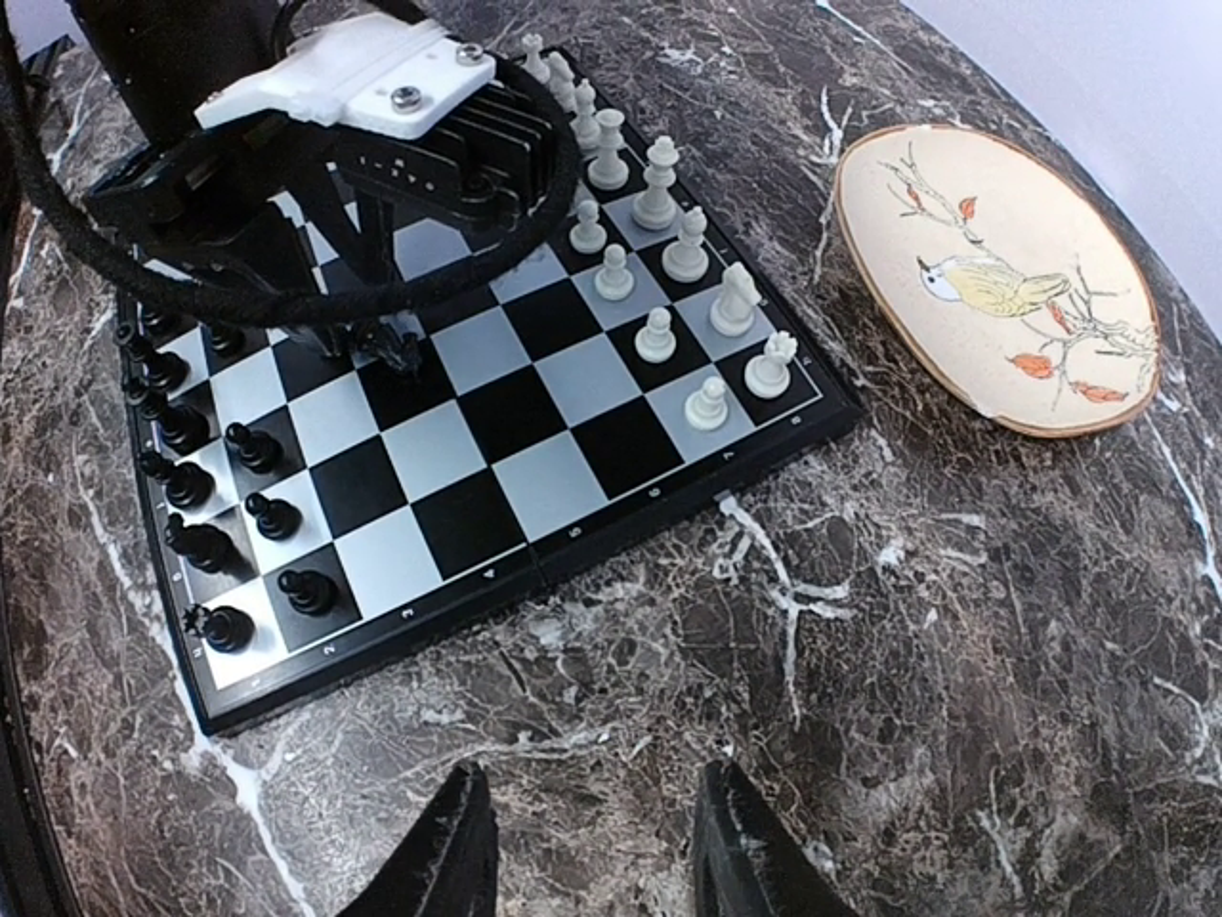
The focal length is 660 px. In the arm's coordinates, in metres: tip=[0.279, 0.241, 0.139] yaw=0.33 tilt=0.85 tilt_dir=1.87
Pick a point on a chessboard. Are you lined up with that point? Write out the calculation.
Chessboard: at (451, 491)
Going straight down, the gripper lands at: (584, 757)
Offset right in the image ~ -0.048 m
Offset up in the image ~ 0.092 m
Image right, in the arm's axes = (cos(yaw), sin(yaw)) = (cos(0.33), sin(0.33)) = (0.946, 0.324)
Image up, in the arm's axes = (-sin(yaw), cos(yaw)) = (-0.324, 0.946)
Move = offset right * image right + offset up * image up = -0.048 * (0.946, 0.324) + 0.092 * (-0.324, 0.946) = (-0.075, 0.071) m
New position = tip + move = (0.279, 0.241) + (-0.075, 0.071) = (0.204, 0.312) m
Distance to move = sqrt((-0.075)**2 + 0.071**2) = 0.103 m
Lined up (within 0.02 m)? 0.103 >= 0.02, so no
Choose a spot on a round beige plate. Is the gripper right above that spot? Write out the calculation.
Round beige plate: at (1007, 285)
Going straight down, the gripper lands at: (584, 757)
Offset right in the image ~ 0.216 m
Offset up in the image ~ 0.204 m
Image right, in the arm's axes = (cos(yaw), sin(yaw)) = (cos(0.33), sin(0.33)) = (0.946, 0.324)
Image up, in the arm's axes = (-sin(yaw), cos(yaw)) = (-0.324, 0.946)
Move = offset right * image right + offset up * image up = 0.216 * (0.946, 0.324) + 0.204 * (-0.324, 0.946) = (0.138, 0.263) m
New position = tip + move = (0.279, 0.241) + (0.138, 0.263) = (0.417, 0.504) m
Distance to move = sqrt(0.138**2 + 0.263**2) = 0.297 m
Lined up (within 0.02 m)? 0.297 >= 0.02, so no
